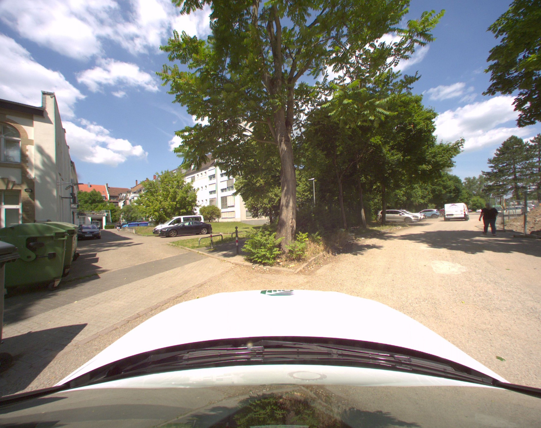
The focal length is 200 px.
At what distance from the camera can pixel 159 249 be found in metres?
9.79

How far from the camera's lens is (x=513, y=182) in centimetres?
4427

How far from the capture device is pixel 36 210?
11.1 m

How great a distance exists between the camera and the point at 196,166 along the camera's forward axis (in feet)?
26.2

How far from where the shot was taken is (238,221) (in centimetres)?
3707

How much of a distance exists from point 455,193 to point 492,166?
1214cm

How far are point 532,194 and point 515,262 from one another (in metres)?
5.77

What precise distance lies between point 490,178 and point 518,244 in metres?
60.9

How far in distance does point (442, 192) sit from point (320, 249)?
51025 mm

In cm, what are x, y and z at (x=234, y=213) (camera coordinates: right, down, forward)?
(-772, 10, 3881)

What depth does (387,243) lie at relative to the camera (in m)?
8.87

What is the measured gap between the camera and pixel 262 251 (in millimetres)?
5677

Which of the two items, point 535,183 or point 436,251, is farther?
point 535,183

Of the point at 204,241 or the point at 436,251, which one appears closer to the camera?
the point at 436,251

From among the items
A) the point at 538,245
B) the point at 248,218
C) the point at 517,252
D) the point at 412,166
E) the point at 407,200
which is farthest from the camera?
the point at 248,218

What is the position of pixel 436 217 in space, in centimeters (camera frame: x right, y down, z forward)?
(2690, 68, 3357)

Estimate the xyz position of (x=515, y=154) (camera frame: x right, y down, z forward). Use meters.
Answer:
(53.24, -12.71, 44.76)

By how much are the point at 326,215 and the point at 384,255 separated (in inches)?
162

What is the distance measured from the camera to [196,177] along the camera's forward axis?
4792cm

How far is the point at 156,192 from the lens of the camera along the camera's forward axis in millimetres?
28391

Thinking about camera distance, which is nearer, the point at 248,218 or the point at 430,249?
the point at 430,249

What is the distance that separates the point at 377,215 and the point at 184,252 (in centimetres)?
2824

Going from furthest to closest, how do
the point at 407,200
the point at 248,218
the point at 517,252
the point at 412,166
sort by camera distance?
the point at 248,218 → the point at 407,200 → the point at 412,166 → the point at 517,252
